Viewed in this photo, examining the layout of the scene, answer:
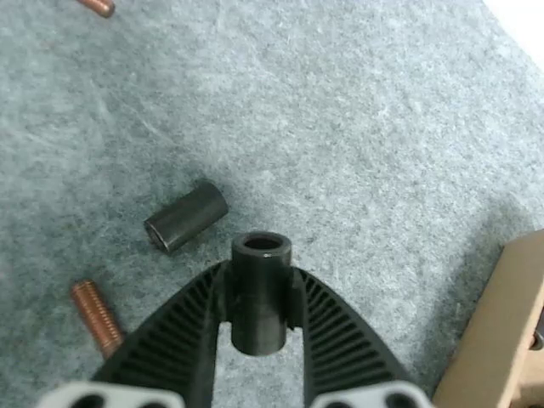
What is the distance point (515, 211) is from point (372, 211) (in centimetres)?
11.4

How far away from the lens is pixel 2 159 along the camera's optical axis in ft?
0.515

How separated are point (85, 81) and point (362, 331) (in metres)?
0.167

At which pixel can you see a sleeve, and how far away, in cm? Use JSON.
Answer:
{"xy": [257, 301], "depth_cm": 11.7}

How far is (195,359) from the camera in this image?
0.087 metres

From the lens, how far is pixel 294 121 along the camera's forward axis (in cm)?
21.7

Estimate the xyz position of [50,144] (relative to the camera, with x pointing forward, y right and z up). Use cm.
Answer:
(16.6, -9.9, 2.6)

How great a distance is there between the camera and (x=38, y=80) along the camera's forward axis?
0.568 ft

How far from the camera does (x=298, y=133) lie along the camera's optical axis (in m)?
0.215

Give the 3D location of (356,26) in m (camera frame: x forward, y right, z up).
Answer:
(0.264, 0.051, 0.122)

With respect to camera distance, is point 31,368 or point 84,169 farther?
point 84,169

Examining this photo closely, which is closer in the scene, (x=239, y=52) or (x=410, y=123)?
(x=239, y=52)

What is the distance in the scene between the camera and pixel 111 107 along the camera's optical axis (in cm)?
18.1

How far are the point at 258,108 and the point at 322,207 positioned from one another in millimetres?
65

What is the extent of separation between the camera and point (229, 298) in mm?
118

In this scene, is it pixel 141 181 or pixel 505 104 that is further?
pixel 505 104

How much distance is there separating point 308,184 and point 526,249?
5.17 inches

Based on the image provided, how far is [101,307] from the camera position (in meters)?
0.149
